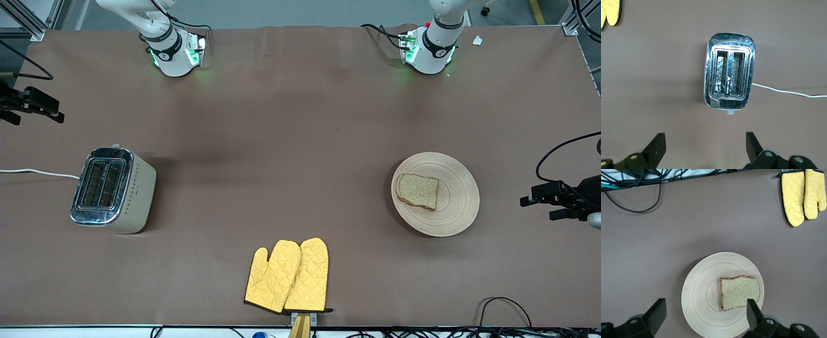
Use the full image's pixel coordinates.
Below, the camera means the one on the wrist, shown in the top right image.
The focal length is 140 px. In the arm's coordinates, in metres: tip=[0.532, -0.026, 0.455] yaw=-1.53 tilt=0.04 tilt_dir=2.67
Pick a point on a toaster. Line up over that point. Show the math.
Toaster: at (730, 70)
Going straight down, the gripper lands at: (712, 90)
Offset right in the picture ≈ 0.057 m
Offset up in the picture ≈ 0.063 m
Picture right, in the arm's axes = (cos(yaw), sin(yaw)) = (cos(-1.53), sin(-1.53)) = (0.041, -0.999)
Picture up, in the arm's axes = (-sin(yaw), cos(yaw)) = (0.999, 0.041)
Move = offset right × picture right + offset up × picture up = 0.057 × (0.041, -0.999) + 0.063 × (0.999, 0.041) = (0.065, -0.054) m
Goal = tip + move = (0.532, -0.026) + (0.065, -0.054) = (0.597, -0.080) m
Length of the move = √(0.065² + (-0.054)²) = 0.085 m
Lined up before the move (within 0.02 m)? 0.085 ≥ 0.02, so no
